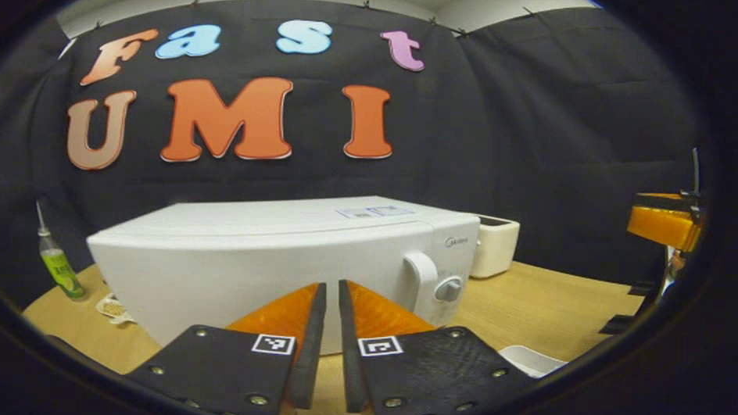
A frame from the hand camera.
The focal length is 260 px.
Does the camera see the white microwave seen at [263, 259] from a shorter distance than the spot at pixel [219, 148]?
yes
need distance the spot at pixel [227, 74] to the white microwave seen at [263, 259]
26.4 in
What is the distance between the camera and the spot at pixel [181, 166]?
20.7 in
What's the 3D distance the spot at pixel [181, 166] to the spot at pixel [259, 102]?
11.7 in
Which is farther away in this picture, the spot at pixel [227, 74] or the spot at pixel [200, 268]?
the spot at pixel [227, 74]
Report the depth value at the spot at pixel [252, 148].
23.3 in
